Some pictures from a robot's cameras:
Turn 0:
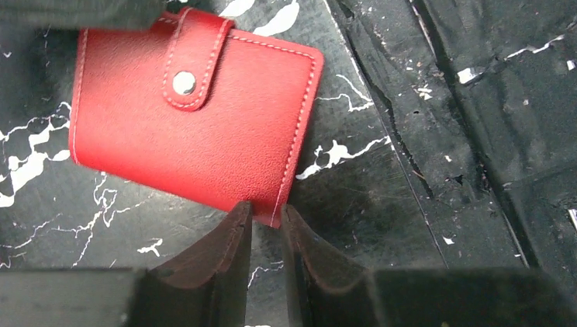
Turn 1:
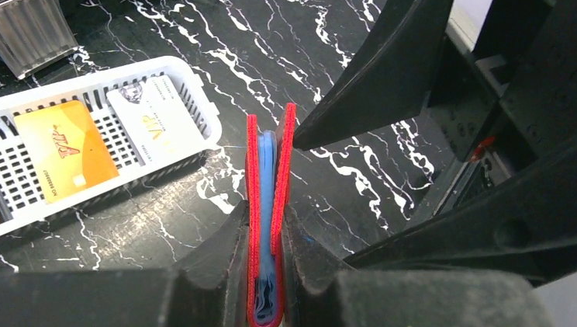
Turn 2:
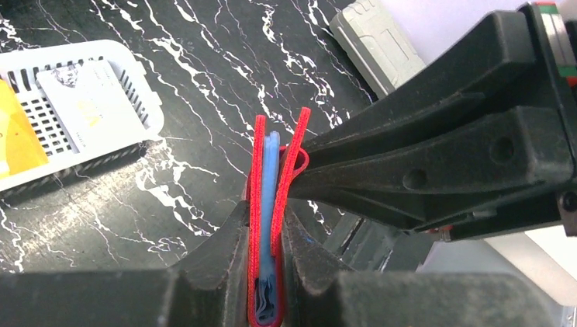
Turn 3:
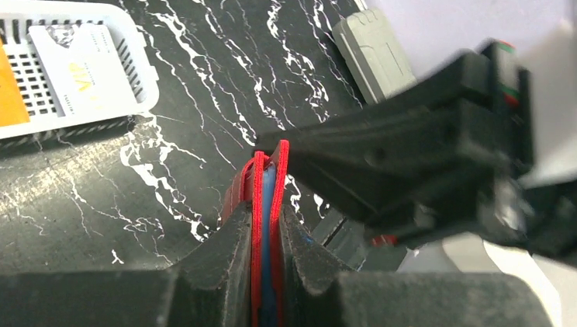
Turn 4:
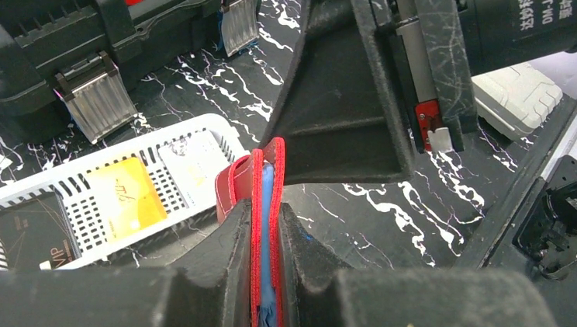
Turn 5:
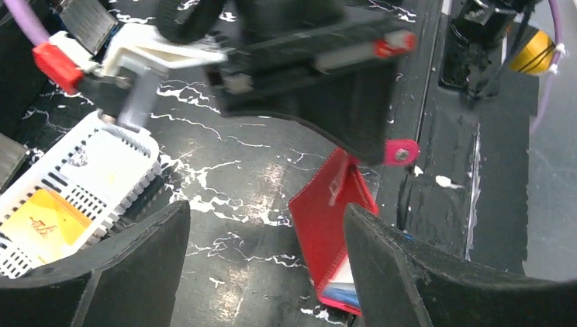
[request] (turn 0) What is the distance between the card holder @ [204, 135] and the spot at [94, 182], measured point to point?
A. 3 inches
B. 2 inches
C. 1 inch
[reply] A.
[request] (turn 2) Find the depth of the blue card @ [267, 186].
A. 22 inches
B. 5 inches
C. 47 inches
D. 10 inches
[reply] B.
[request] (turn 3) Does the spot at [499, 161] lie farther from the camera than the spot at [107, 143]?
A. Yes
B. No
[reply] B.
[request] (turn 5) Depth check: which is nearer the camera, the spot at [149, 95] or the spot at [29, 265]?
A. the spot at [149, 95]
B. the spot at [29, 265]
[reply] A.
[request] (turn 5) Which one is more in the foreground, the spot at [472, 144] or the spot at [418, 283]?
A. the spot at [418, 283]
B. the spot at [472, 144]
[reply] A.
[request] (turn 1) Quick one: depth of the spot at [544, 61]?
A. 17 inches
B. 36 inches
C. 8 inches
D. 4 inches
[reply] D.
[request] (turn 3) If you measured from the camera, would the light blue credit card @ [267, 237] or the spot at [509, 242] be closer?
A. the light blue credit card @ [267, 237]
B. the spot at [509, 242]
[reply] A.
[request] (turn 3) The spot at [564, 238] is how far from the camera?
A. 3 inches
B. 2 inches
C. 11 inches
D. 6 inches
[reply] D.
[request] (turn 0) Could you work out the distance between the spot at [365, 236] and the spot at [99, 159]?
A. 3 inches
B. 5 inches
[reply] B.
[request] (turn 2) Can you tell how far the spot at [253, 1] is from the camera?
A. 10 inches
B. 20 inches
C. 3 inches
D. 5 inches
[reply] B.
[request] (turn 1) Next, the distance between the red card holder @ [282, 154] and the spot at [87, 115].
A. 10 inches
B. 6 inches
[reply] A.
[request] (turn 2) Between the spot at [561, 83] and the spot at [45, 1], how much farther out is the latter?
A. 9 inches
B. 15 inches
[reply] A.
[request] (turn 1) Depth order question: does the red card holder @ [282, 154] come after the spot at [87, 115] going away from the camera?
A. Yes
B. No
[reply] B.
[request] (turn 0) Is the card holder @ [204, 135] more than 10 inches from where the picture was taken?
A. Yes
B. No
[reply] B.
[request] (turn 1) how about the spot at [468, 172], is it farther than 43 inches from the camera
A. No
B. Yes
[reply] A.
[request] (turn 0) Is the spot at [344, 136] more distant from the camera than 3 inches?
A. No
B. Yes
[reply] B.
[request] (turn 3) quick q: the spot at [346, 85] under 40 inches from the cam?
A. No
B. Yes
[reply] B.
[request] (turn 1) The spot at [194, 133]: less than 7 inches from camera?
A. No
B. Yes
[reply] A.
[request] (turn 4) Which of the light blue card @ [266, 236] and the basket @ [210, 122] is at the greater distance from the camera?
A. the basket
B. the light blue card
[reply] A.
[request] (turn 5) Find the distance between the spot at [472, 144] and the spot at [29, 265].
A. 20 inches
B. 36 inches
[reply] A.
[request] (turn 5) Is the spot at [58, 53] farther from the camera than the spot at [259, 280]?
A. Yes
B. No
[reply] B.
